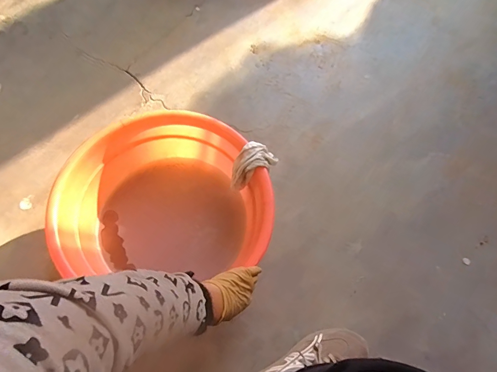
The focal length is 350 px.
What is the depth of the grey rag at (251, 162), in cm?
72.1
